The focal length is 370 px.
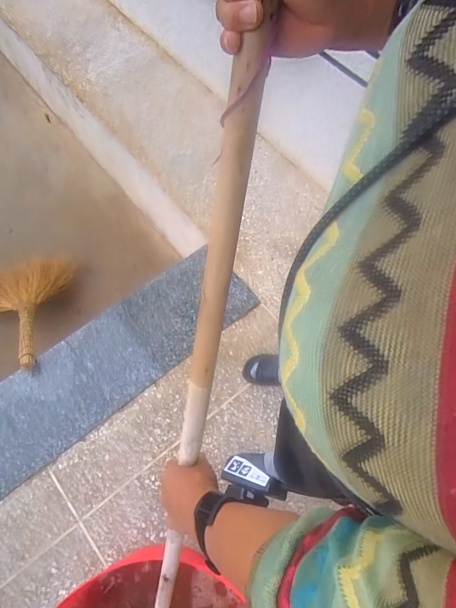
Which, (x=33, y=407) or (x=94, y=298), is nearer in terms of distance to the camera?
(x=33, y=407)

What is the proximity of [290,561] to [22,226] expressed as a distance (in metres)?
2.077

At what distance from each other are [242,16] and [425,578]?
1.122ft

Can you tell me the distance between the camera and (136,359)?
120.2 centimetres

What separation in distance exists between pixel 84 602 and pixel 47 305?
122.9 cm

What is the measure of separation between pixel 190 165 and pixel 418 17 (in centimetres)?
141.6

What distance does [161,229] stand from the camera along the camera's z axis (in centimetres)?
179.3

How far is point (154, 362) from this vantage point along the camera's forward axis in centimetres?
119.9

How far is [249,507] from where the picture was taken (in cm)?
35.9

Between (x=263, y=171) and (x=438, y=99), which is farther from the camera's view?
(x=263, y=171)

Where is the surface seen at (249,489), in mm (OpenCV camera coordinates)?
(21, 192, 385)

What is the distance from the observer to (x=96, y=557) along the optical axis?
982 mm

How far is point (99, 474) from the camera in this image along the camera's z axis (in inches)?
41.63

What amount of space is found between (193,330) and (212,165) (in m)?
0.680

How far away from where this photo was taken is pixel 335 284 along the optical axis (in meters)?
0.164

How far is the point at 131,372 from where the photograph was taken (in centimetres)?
118.6

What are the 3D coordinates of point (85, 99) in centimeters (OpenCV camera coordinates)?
(-62.4, -89.2, 162.5)

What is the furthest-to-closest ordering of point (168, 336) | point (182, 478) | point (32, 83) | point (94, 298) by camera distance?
1. point (32, 83)
2. point (94, 298)
3. point (168, 336)
4. point (182, 478)

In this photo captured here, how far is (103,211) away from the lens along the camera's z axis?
195.9 cm

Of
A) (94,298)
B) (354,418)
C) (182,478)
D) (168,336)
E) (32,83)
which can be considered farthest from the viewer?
(32,83)

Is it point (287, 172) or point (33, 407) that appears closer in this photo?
point (33, 407)

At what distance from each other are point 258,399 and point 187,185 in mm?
858

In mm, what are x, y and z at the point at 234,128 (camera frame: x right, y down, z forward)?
(5, -139, 301)
